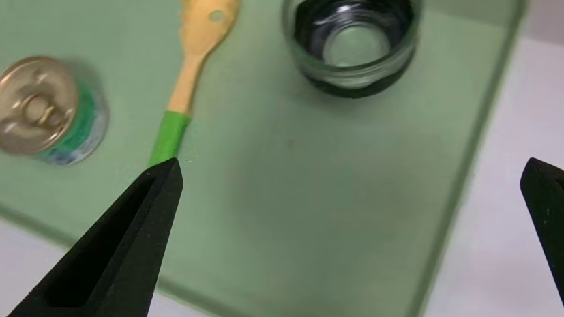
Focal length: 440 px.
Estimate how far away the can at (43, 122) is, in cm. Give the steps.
True size: about 6.3 cm
Edges: (35, 158), (59, 60)
Apparent size = sqrt((59 - 35)^2 + (158 - 60)^2) = 101 px
Distance = focal length * true size / apparent size = 440 * 6.3 / 101 = 27.4 cm
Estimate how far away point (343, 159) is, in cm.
27.3
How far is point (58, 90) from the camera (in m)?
0.274
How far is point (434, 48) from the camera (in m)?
0.278
